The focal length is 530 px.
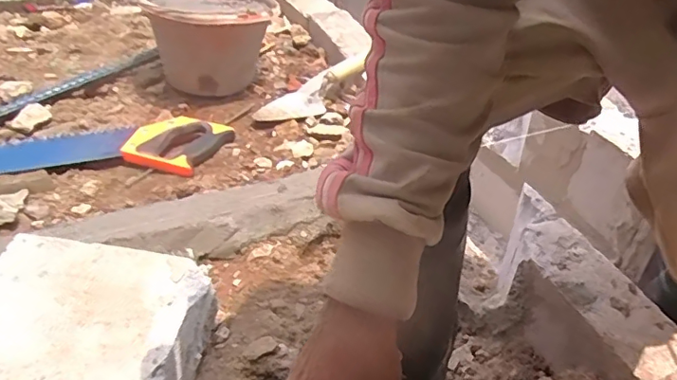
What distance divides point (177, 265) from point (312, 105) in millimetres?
554

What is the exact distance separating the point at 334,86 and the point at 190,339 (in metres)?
0.697

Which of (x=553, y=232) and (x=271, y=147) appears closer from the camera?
(x=553, y=232)

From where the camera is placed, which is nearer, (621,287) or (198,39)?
(621,287)

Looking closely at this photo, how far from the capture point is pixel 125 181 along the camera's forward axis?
2.779ft

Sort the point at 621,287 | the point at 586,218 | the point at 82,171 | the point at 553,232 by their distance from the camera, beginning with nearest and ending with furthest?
the point at 621,287
the point at 553,232
the point at 82,171
the point at 586,218

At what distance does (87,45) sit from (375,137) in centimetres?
107.3

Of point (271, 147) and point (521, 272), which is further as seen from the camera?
point (271, 147)

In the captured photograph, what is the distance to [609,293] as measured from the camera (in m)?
0.647

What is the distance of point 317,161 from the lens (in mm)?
899

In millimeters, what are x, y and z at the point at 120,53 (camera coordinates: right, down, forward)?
(-467, -293, 1164)

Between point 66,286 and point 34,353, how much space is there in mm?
71

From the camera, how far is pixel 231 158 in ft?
2.918

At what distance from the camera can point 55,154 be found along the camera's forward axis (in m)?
0.878

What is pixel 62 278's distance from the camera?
1.727 ft

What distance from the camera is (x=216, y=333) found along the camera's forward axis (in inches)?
24.48

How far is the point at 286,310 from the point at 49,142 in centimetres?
52.0

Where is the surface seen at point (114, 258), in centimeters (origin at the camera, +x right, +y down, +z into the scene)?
(-22.5, 6.9, 54.1)

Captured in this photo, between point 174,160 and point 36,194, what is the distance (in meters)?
0.204

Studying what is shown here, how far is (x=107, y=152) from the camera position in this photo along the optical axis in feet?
2.944

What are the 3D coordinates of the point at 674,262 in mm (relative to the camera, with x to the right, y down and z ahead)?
(376, 81, 580)

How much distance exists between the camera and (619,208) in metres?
0.900

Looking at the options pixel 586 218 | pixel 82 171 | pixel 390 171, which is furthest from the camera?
pixel 586 218
